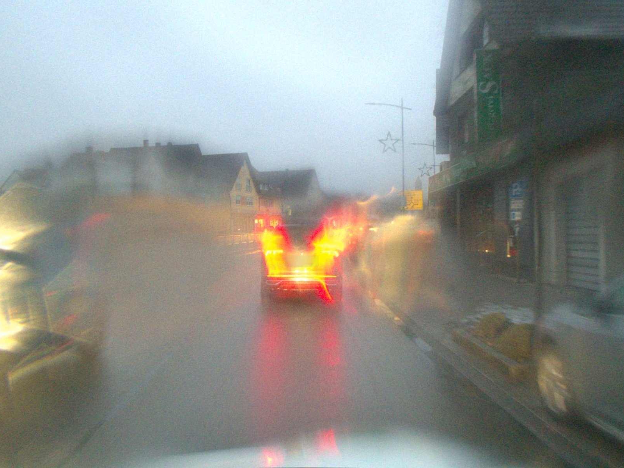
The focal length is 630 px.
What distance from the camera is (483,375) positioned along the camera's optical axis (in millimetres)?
6726

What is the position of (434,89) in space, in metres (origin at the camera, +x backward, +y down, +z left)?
(-7.40, -1.62, -1.43)

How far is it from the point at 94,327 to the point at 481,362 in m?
4.43

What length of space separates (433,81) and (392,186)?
4300 cm

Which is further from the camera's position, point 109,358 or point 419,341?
point 419,341

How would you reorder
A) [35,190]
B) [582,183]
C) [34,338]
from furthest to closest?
1. [35,190]
2. [582,183]
3. [34,338]

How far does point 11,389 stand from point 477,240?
2059 cm

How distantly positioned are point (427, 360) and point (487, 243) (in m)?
17.0

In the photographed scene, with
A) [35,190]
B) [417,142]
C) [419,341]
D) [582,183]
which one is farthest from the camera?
[35,190]

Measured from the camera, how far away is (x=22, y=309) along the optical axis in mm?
5213

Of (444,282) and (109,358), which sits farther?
(444,282)

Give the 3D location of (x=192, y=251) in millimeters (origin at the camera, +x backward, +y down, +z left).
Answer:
(-28394, 764, 5389)

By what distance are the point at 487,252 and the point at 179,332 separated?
16.7m

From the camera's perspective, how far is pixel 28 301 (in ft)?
18.0

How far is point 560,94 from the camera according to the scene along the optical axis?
868 centimetres

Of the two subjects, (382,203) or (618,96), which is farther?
(382,203)

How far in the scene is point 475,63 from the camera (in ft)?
23.2

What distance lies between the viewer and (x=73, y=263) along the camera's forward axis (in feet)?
20.8

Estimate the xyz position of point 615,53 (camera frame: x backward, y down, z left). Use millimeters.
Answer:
(-7244, -1970, -3479)

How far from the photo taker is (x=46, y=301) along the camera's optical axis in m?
5.90

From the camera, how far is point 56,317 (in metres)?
6.10

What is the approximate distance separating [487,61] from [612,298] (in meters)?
3.73

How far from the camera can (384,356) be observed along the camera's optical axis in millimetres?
7734
